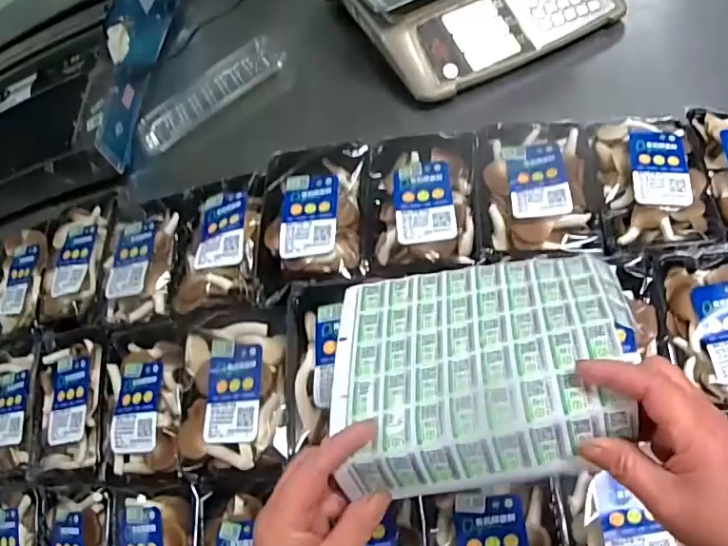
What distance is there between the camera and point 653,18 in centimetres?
72.8

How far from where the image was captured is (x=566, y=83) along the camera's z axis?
0.691 m

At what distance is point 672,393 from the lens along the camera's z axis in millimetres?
248

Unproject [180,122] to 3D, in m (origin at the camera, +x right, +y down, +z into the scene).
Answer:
(-0.284, -0.225, 0.834)

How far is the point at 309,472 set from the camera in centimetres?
29.7

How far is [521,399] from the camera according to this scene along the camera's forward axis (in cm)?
29.6

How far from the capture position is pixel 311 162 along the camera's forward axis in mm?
668

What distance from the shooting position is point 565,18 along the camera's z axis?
0.709m

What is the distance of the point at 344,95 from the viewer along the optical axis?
0.768 meters

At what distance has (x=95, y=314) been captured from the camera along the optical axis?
674 millimetres
